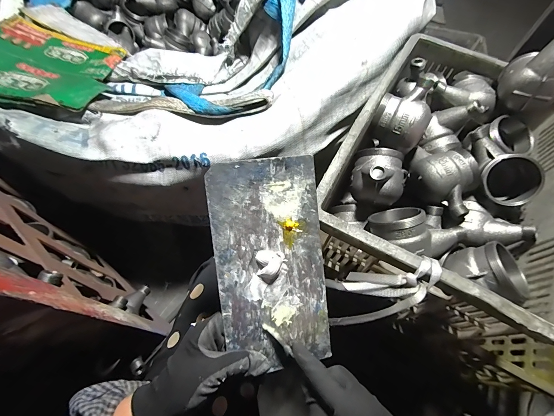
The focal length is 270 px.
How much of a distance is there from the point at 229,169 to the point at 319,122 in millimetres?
304

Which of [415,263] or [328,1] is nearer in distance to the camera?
[415,263]

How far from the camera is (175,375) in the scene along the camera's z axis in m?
0.272

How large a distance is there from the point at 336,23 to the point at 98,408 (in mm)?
687

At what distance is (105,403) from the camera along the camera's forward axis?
0.275 meters

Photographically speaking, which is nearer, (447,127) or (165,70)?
(447,127)

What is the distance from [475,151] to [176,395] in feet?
1.814

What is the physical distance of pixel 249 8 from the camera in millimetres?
564

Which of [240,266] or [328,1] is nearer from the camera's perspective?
[240,266]

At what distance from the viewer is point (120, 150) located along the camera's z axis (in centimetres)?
48.9

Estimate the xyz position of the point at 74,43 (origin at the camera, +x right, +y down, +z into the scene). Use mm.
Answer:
(-489, -396, 653)

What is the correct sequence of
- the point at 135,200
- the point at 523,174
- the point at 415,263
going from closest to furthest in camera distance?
the point at 415,263 → the point at 523,174 → the point at 135,200

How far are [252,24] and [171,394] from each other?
27.03 inches

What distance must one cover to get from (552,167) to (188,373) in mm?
622

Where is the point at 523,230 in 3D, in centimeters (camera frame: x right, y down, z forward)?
(36.6, 3.3, 40.1)

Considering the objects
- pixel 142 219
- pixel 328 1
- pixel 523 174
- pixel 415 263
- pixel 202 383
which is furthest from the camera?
pixel 142 219

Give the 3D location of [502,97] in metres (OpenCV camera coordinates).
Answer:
(0.389, -0.190, 0.465)

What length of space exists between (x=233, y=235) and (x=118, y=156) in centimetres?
33.7

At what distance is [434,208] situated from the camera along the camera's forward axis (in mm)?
450

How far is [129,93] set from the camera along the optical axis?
62.6 cm

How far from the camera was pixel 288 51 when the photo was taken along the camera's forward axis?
1.770 ft

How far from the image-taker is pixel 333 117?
1.744 feet

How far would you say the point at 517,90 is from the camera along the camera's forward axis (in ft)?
1.471
